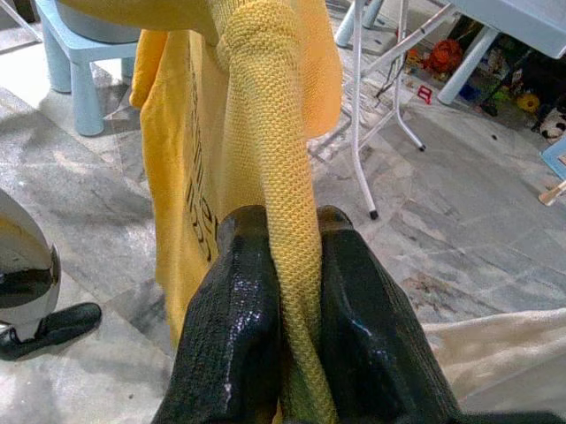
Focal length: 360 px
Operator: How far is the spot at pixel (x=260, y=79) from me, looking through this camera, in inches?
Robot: 3 inches.
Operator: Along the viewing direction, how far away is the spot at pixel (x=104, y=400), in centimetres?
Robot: 71 centimetres.
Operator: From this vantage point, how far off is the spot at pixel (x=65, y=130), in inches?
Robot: 43 inches.
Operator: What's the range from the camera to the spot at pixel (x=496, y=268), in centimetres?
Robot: 122 centimetres.
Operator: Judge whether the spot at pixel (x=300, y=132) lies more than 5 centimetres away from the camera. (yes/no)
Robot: Yes.
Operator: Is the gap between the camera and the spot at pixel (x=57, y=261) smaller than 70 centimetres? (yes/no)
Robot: Yes.
